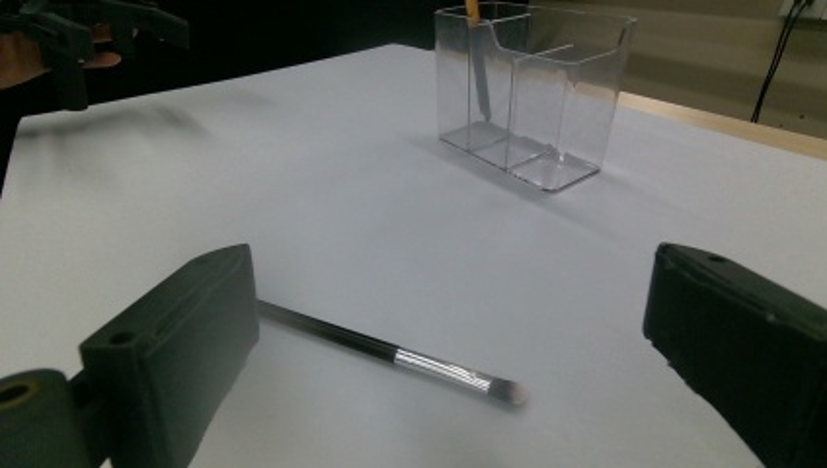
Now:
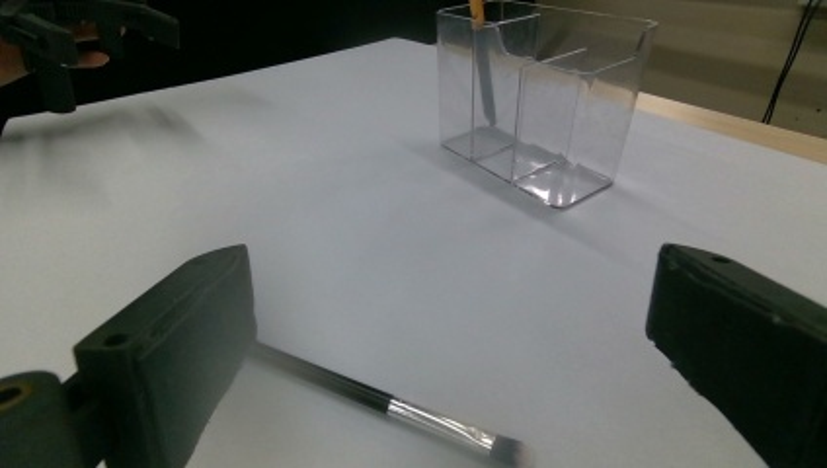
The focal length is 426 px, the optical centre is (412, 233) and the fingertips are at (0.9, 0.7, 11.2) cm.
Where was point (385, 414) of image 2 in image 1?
[392, 363]
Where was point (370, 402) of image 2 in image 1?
[378, 352]
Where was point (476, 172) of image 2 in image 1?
[473, 161]
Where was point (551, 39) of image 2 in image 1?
[541, 41]
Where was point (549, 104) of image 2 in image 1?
[538, 100]
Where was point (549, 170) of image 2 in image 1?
[540, 159]
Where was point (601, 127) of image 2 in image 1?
[588, 119]
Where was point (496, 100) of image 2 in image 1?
[490, 97]
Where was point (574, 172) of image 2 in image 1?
[563, 161]
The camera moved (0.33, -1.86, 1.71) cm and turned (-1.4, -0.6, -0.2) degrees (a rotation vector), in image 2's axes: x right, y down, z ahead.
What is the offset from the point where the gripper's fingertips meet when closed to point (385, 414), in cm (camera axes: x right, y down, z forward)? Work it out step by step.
Same point in image 1: (392, 363)
Lens distortion: small
Corrected for the turn = (392, 363) rotated by (1.4, 0.6, 0.2) degrees = (396, 352)
Shift in y = 352 - 414 = -62 px
Pixels from centre = 352 - 233 = 119 px
Depth = (focal length * move down - pixels from centre * move ahead) / shift = (426 * (-1.86) - 119 * 1.71) / (-62) = (-792.36 - 203.49) / (-62) = -995.85 / (-62) = 16.1 cm
Right of the camera = (x - centre x) * depth / focal length = (385 - 412) * 16.1 / 426 = -1.0 cm
Down from the camera = (y - centre y) * depth / focal length = (414 - 233) * 16.1 / 426 = 6.8 cm
From the fingertips = (right, down, depth) - fingertips = (-1.0, 6.8, 16.1) - (0.9, 0.7, 11.2) = (-1.9, 6.1, 4.9) cm
Would closing now pinch that exact spot? no
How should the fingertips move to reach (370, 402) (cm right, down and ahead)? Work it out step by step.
Same point in image 1: (378, 352)
Lens distortion: small
Corrected for the turn = (378, 352) rotated by (1.4, 0.6, 0.2) degrees = (382, 341)
Shift in y = 341 - 402 = -61 px
Pixels from centre = 341 - 233 = 108 px
Depth = (focal length * move down - pixels from centre * move ahead) / shift = (426 * (-1.86) - 108 * 1.71) / (-61) = (-792.36 - 184.68) / (-61) = -977.04 / (-61) = 16.0 cm
Right of the camera = (x - centre x) * depth / focal length = (370 - 412) * 16.0 / 426 = -1.6 cm
Down from the camera = (y - centre y) * depth / focal length = (402 - 233) * 16.0 / 426 = 6.3 cm
From the fingertips = (right, down, depth) - fingertips = (-1.6, 6.3, 16.0) - (0.9, 0.7, 11.2) = (-2.5, 5.6, 4.8) cm
Would closing now pinch that exact spot? no
